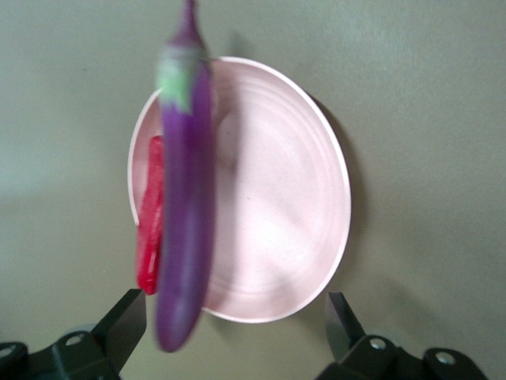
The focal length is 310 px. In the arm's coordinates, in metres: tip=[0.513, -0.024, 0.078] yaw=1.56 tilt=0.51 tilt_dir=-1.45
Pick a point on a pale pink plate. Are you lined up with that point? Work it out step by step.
Pale pink plate: at (277, 199)
Where the gripper would land: (289, 263)
Error right in the image ≈ -0.010 m
Error up in the image ≈ 0.048 m
Image right, in the arm's axes = (cos(yaw), sin(yaw)) = (cos(1.56), sin(1.56)) = (0.011, 1.000)
Image up, in the arm's axes = (-sin(yaw), cos(yaw)) = (-1.000, 0.011)
Move = error right × image right + error up × image up = -0.010 × (0.011, 1.000) + 0.048 × (-1.000, 0.011) = (-0.048, -0.009) m
New position = tip + move = (0.513, -0.024) + (-0.048, -0.009) = (0.465, -0.033) m
Length of the move = √((-0.048)² + (-0.009)²) = 0.049 m
Lined up (within 0.02 m)? 0.049 ≥ 0.02, so no
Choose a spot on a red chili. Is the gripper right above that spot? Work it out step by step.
Red chili: at (149, 229)
Where the gripper would land: (289, 263)
Error right in the image ≈ -0.106 m
Error up in the image ≈ 0.022 m
Image right, in the arm's axes = (cos(yaw), sin(yaw)) = (cos(1.56), sin(1.56)) = (0.011, 1.000)
Image up, in the arm's axes = (-sin(yaw), cos(yaw)) = (-1.000, 0.011)
Move = error right × image right + error up × image up = -0.106 × (0.011, 1.000) + 0.022 × (-1.000, 0.011) = (-0.023, -0.106) m
New position = tip + move = (0.513, -0.024) + (-0.023, -0.106) = (0.490, -0.130) m
Length of the move = √((-0.023)² + (-0.106)²) = 0.108 m
Lined up (within 0.02 m)? 0.108 ≥ 0.02, so no
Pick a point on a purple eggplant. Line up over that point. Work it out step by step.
Purple eggplant: at (186, 205)
Where the gripper would land: (289, 263)
Error right in the image ≈ -0.055 m
Error up in the image ≈ 0.048 m
Image right, in the arm's axes = (cos(yaw), sin(yaw)) = (cos(1.56), sin(1.56)) = (0.011, 1.000)
Image up, in the arm's axes = (-sin(yaw), cos(yaw)) = (-1.000, 0.011)
Move = error right × image right + error up × image up = -0.055 × (0.011, 1.000) + 0.048 × (-1.000, 0.011) = (-0.049, -0.054) m
New position = tip + move = (0.513, -0.024) + (-0.049, -0.054) = (0.464, -0.078) m
Length of the move = √((-0.049)² + (-0.054)²) = 0.073 m
Lined up before the move (within 0.02 m)? 0.073 ≥ 0.02, so no
